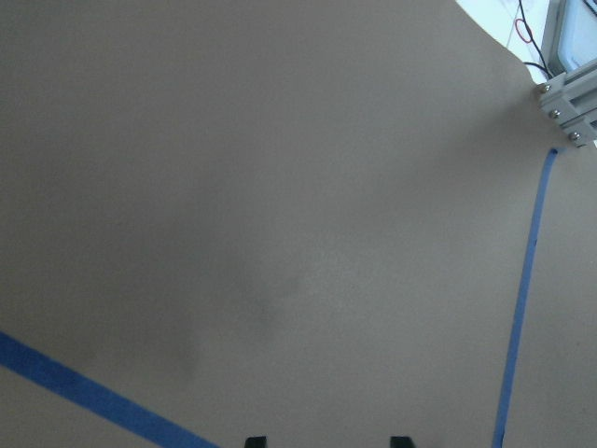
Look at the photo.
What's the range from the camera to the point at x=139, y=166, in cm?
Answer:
21.1 cm.
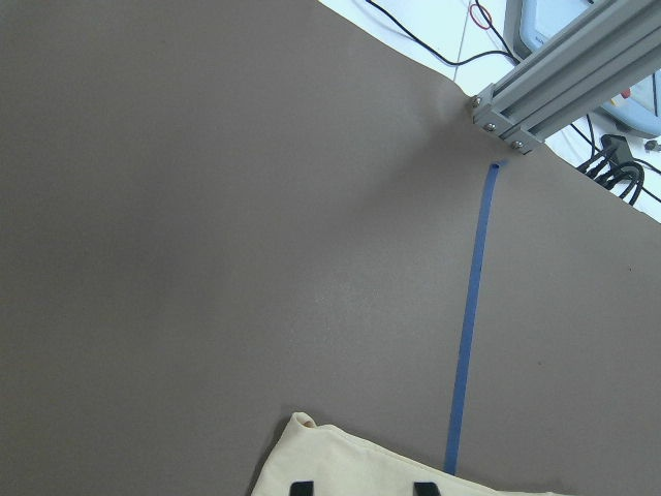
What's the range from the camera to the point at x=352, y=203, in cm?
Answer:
34.9 cm.
